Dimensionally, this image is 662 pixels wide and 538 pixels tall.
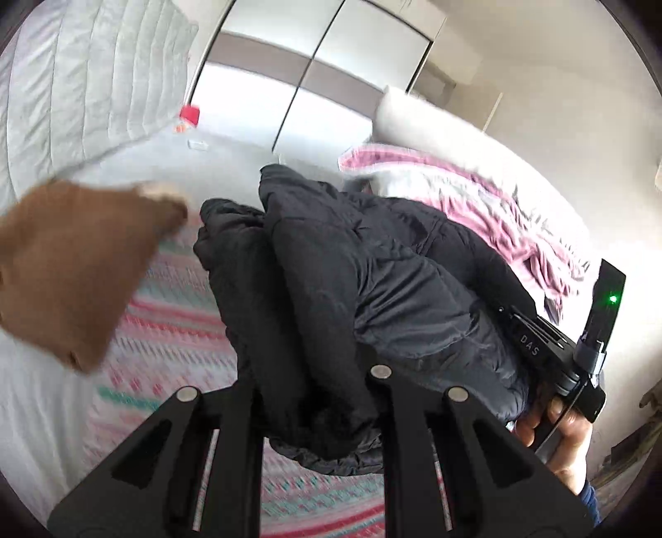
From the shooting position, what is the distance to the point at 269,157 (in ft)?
4.08

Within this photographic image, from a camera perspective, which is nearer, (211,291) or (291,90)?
(211,291)

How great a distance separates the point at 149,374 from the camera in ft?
0.77

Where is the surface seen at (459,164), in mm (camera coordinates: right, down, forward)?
(333, -234, 524)

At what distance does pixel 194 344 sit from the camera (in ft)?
1.00

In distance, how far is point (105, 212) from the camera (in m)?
0.28

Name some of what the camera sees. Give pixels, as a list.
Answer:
- black puffer jacket (372, 282)
- brown cushion (79, 265)

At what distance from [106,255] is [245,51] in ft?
6.86

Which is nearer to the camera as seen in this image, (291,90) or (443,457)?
(443,457)

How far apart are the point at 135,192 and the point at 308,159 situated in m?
1.96

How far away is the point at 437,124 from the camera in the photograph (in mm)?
489

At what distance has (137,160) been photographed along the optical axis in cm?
61.4

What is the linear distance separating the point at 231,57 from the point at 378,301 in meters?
2.25

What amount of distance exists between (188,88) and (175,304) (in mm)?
1969

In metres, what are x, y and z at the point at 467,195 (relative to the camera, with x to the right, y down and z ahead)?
(0.355, -0.161, 0.536)

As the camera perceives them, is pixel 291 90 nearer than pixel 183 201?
No

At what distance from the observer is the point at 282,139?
1.99 m

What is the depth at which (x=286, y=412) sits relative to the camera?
0.07m
